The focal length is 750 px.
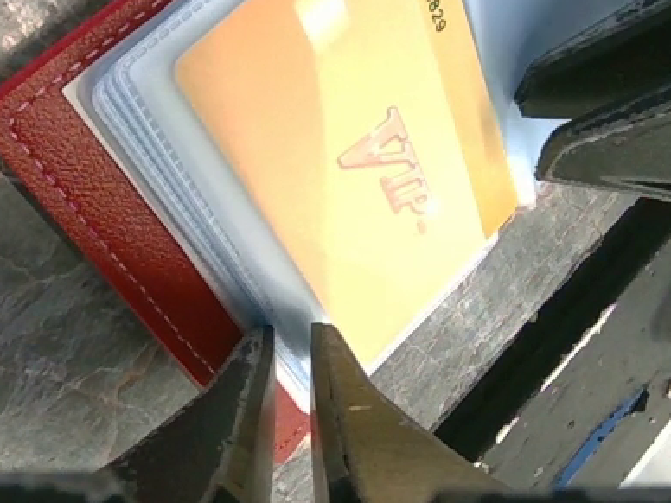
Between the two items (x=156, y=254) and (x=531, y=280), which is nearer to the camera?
(x=156, y=254)

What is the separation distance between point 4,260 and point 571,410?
219 mm

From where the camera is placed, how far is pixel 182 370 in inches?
5.55

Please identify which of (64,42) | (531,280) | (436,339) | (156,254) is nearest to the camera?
(64,42)

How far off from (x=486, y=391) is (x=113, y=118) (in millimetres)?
172

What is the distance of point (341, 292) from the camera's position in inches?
5.99

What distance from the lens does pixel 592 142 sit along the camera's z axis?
145mm

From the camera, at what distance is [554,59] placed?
0.162 m

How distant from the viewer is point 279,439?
6.50 inches

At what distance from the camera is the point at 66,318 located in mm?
121

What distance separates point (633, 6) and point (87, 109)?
11.2 centimetres

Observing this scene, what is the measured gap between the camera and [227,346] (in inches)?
5.51

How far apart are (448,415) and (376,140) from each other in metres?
0.124

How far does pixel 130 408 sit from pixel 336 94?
0.069 meters

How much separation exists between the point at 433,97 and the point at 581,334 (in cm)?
13.8

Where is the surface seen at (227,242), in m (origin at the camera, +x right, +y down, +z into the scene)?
(-0.019, -0.002, 0.130)

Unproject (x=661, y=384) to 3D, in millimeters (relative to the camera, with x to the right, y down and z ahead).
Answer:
(134, 55, 315)

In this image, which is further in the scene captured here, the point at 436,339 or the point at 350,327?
the point at 436,339

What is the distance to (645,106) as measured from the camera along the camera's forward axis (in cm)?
14.2

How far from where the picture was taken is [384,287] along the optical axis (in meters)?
0.161

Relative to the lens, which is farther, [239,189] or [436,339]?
[436,339]

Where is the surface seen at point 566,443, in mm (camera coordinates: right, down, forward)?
(86, 72, 284)

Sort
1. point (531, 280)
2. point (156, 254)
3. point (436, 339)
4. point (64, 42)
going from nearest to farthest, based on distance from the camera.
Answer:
point (64, 42), point (156, 254), point (436, 339), point (531, 280)
